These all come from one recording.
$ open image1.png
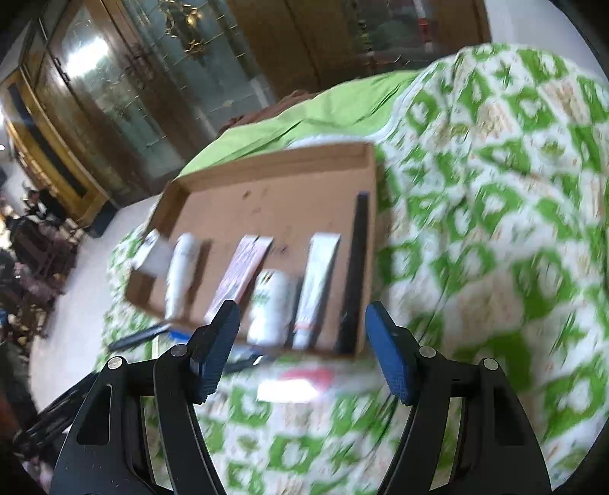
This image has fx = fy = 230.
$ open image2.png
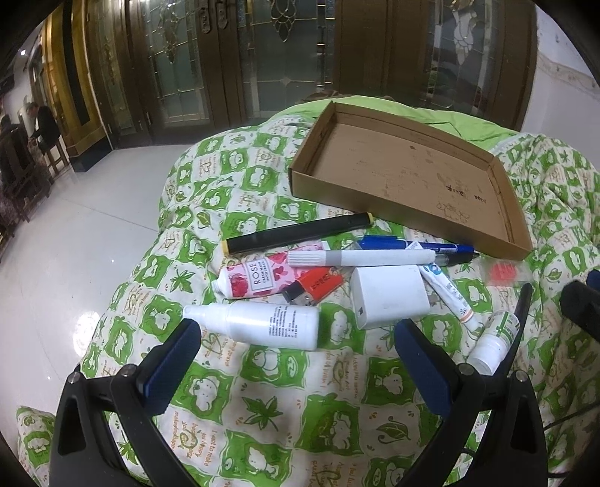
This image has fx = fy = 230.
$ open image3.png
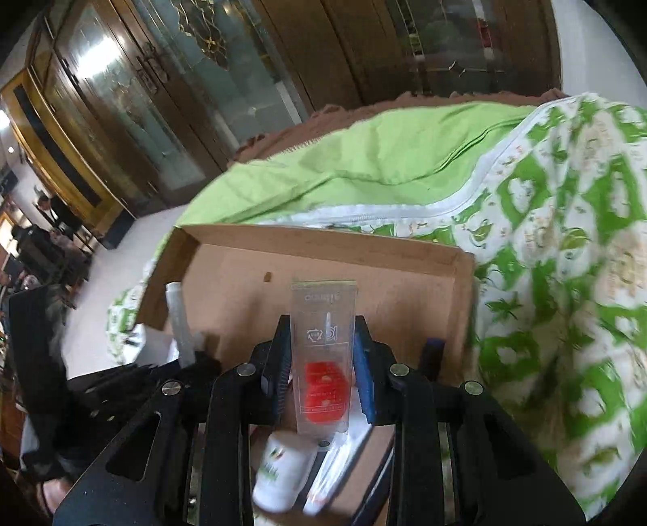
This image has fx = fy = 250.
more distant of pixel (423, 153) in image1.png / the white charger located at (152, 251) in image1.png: white charger located at (152, 251) in image1.png
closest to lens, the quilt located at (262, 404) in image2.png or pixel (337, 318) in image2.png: quilt located at (262, 404) in image2.png
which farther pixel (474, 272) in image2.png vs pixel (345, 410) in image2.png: pixel (474, 272) in image2.png
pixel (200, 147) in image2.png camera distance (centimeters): 30.3
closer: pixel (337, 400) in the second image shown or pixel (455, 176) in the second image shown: pixel (337, 400) in the second image shown
